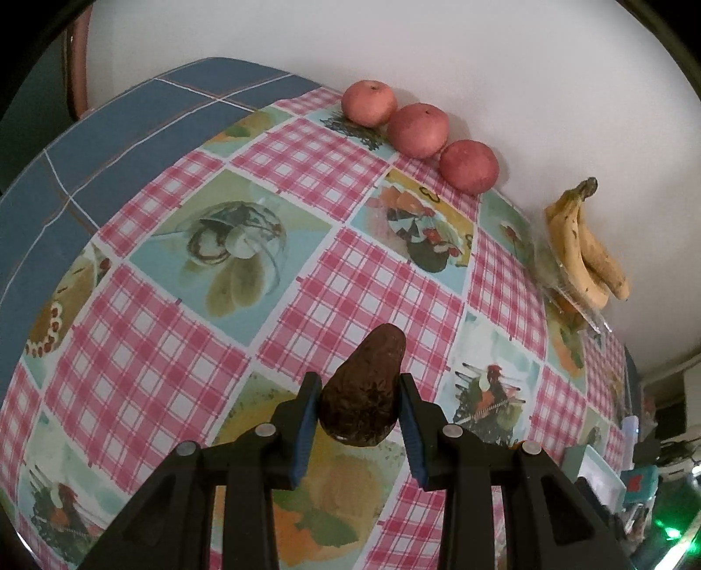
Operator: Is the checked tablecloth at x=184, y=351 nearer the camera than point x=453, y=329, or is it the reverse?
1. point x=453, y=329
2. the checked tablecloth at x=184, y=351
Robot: 2. the checked tablecloth at x=184, y=351
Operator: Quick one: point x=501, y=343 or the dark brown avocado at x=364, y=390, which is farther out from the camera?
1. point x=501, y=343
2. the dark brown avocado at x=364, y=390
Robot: 1. point x=501, y=343
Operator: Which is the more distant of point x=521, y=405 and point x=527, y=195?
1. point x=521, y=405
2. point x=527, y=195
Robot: 2. point x=527, y=195
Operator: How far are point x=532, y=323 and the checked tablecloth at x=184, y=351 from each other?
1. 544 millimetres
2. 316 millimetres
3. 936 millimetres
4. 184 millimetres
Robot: 2. 316 millimetres
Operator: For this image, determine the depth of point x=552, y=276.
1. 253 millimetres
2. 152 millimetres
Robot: 1. 253 millimetres
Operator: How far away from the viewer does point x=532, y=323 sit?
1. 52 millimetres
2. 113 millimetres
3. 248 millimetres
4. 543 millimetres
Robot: 3. 248 millimetres
